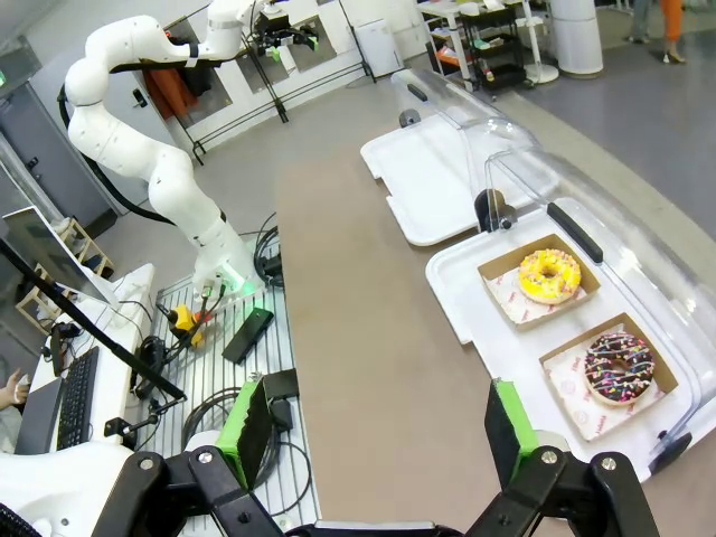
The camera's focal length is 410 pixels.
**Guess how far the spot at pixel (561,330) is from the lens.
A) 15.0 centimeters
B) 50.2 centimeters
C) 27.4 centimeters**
B

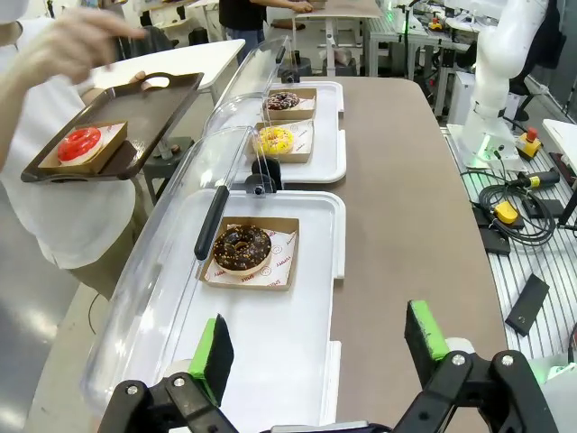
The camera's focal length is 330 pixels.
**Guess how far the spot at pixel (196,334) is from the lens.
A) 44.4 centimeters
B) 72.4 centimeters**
A

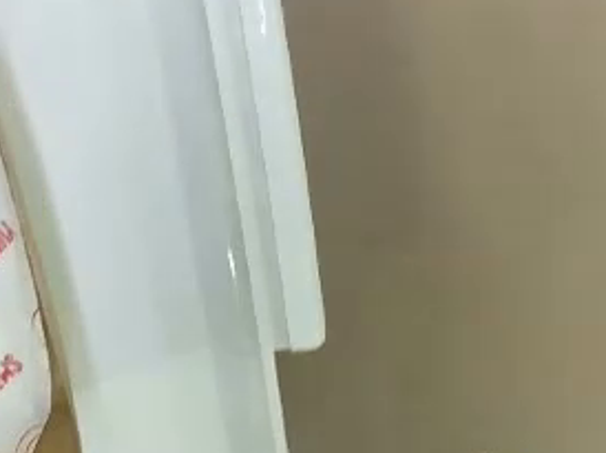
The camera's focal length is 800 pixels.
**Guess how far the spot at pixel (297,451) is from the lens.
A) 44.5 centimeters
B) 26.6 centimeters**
B

